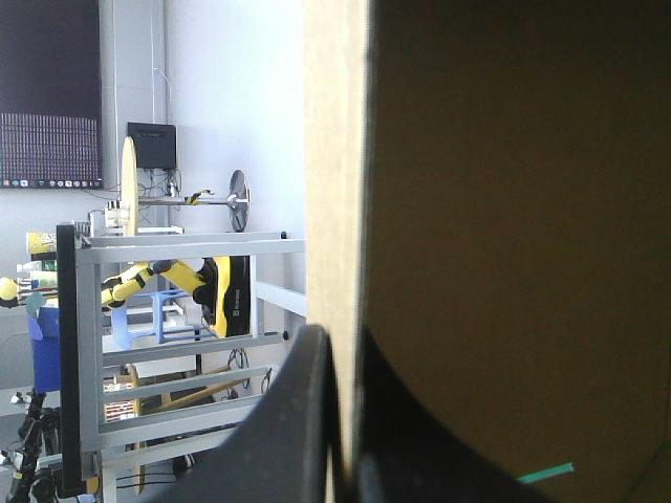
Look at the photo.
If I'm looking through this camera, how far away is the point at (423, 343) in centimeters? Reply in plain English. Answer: The camera is 16 cm from the point at (423, 343).
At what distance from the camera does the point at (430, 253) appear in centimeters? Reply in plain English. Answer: 15 cm or so.
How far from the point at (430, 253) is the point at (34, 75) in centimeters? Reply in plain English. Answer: approx 453 cm
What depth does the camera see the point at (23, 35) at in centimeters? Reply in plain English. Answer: 389 cm.
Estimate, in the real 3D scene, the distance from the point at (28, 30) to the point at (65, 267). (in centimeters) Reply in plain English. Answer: ~366 cm
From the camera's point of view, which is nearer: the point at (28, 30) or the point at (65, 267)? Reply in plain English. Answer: It's the point at (65, 267).
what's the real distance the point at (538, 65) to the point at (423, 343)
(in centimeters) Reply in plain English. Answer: Estimated: 9 cm.
